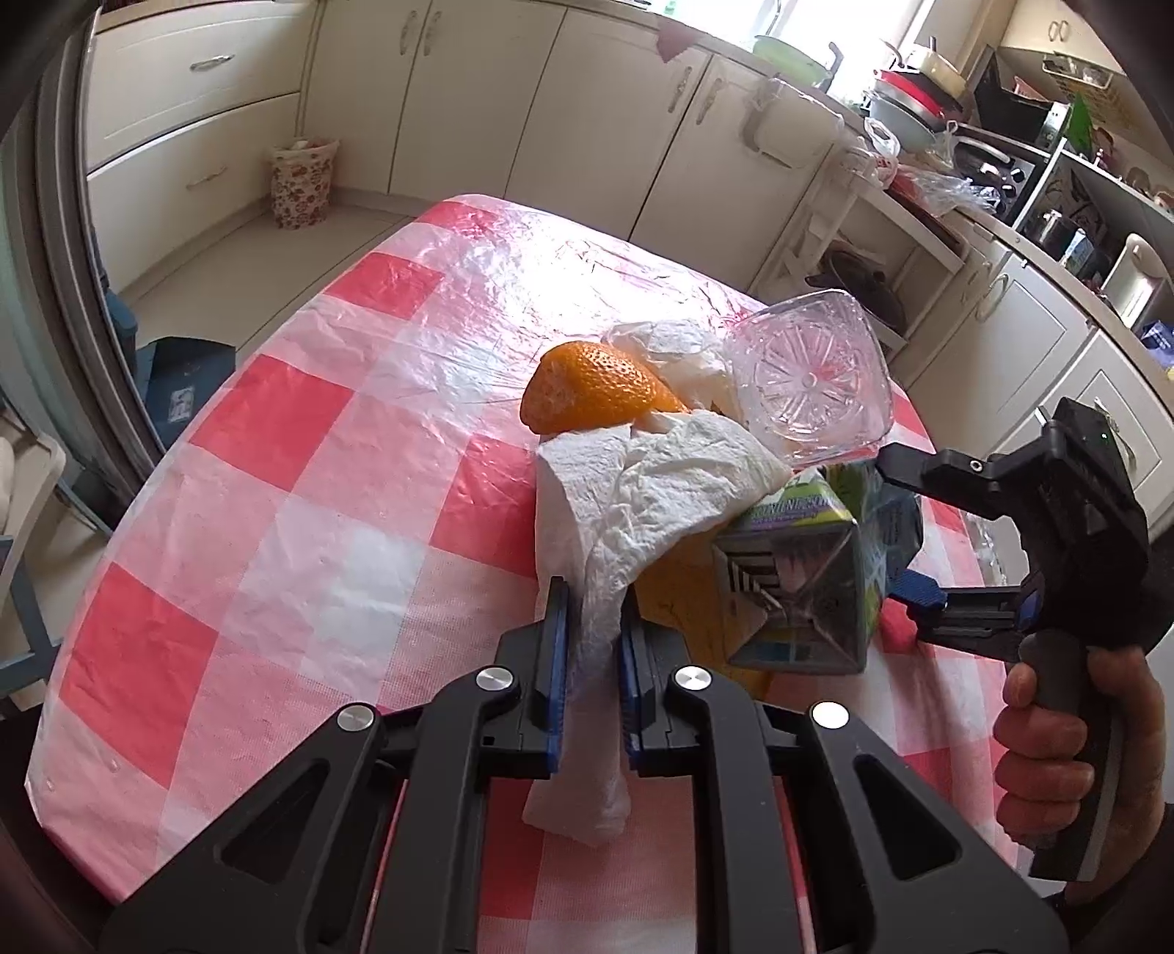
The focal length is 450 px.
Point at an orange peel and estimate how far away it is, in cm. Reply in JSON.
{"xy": [587, 388], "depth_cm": 14.0}
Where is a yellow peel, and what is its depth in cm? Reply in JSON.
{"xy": [683, 594], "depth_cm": 12.3}
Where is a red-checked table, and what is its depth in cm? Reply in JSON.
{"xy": [293, 514], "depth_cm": 13.1}
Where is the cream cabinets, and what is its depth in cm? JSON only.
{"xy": [478, 95], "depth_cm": 83.2}
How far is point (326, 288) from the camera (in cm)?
20.3
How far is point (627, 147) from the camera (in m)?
0.913
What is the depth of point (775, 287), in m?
1.008
